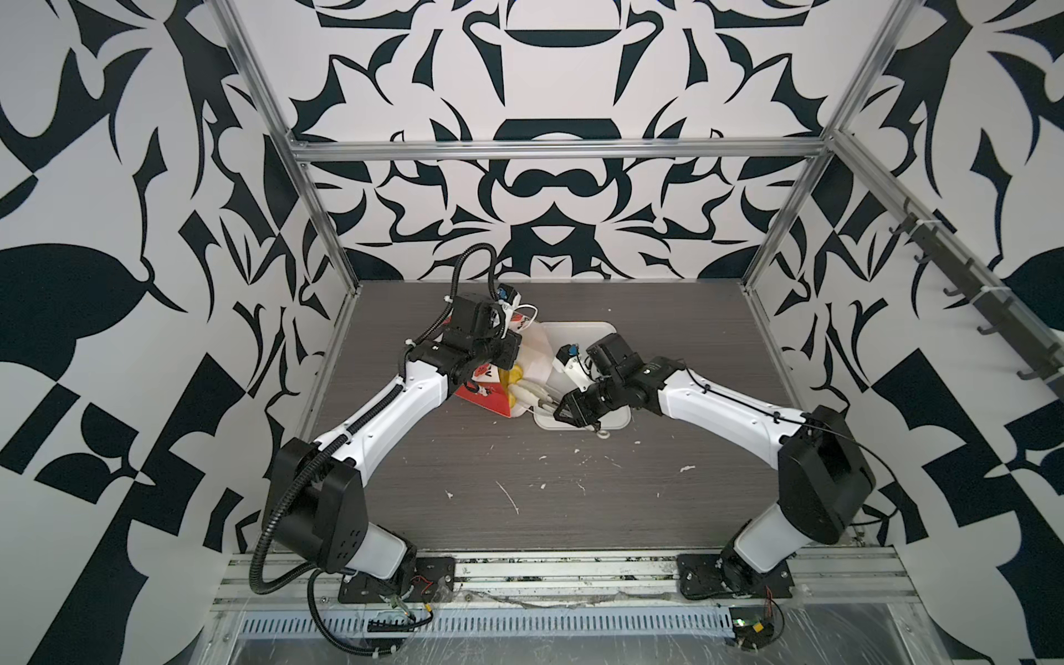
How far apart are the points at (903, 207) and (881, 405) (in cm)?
37.0
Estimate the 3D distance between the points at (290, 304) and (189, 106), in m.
0.426
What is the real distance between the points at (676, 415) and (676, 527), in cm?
33.9
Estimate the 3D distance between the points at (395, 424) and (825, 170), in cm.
107.5
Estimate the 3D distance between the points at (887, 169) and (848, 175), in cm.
7.5
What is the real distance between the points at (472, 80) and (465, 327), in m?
0.543
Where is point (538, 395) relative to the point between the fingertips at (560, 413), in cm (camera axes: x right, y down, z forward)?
-4.3, -3.0, 3.4
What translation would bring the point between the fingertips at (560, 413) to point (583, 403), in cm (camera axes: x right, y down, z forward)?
3.6, -3.6, -8.9
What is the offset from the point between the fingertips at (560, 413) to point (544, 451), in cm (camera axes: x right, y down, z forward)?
-3.1, 9.7, 6.2
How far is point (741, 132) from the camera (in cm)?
94.3
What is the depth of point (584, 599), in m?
0.735
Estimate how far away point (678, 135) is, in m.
0.948
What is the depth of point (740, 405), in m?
0.530
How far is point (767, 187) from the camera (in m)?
1.043
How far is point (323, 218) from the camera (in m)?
1.085
